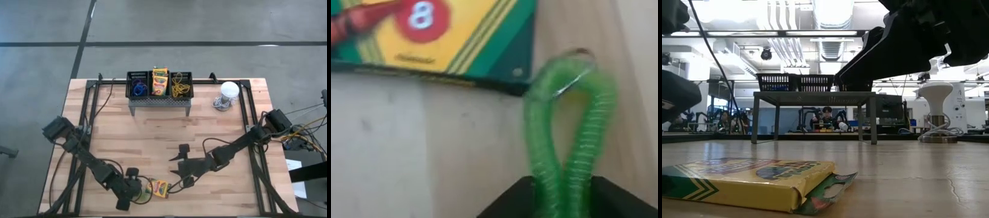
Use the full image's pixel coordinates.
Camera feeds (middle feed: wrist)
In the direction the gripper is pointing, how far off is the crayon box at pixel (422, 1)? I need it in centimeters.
roughly 1.1cm
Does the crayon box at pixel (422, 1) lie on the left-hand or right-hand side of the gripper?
left
